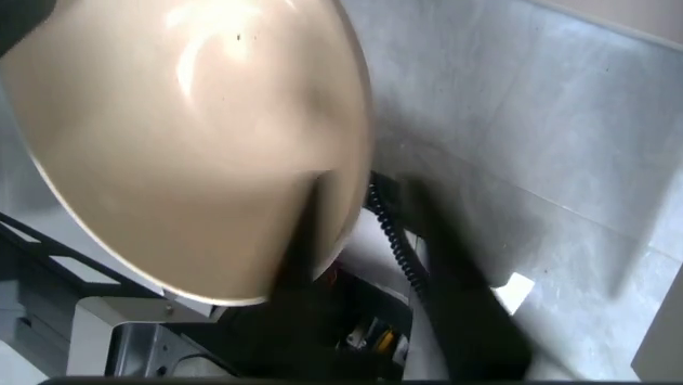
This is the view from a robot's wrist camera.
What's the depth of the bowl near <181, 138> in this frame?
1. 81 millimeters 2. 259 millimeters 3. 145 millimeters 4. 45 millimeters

3

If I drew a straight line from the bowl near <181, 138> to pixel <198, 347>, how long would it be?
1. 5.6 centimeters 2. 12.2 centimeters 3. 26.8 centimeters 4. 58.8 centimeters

3

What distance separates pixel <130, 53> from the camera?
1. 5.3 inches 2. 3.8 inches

1

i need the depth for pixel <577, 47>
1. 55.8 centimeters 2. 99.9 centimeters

1

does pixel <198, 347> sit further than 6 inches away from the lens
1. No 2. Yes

2

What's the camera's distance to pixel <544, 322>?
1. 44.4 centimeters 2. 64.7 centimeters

2

